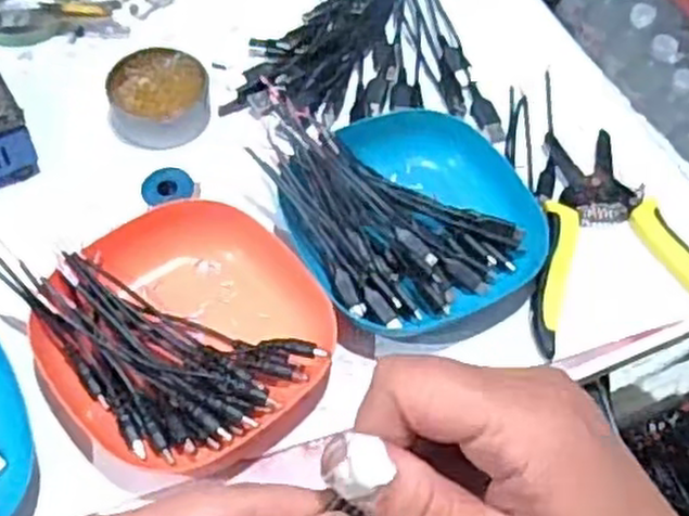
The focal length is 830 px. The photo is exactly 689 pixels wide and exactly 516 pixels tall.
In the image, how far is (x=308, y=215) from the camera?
47.2 cm

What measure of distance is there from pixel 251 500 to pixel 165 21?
433 mm

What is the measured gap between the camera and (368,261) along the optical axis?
46.5 centimetres

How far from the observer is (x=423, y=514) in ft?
0.74

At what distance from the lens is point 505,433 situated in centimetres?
22.2

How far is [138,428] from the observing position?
40.9cm

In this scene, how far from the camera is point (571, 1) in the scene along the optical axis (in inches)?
44.22

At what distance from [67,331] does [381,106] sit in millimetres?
245

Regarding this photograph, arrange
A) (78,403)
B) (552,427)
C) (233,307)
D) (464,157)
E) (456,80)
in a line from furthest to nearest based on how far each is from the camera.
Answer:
1. (456,80)
2. (464,157)
3. (233,307)
4. (78,403)
5. (552,427)

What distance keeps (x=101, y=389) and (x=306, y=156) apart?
0.17 m

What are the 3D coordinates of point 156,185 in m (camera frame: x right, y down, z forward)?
(-0.109, -0.042, 0.480)

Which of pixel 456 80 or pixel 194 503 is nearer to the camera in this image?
pixel 194 503

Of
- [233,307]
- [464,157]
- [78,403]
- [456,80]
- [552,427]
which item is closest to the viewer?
[552,427]

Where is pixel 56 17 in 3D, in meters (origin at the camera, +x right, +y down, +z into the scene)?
(-0.197, -0.165, 0.567)

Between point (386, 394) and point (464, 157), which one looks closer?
point (386, 394)

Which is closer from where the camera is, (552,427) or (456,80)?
(552,427)

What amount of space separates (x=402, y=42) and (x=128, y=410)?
12.32 inches

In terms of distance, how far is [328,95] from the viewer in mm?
542

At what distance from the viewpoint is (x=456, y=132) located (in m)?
0.52

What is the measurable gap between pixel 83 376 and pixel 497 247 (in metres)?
0.24

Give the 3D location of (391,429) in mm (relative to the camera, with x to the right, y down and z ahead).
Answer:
(13, 49, 235)

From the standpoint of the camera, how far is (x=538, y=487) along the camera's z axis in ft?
0.72

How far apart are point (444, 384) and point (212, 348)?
0.23 meters
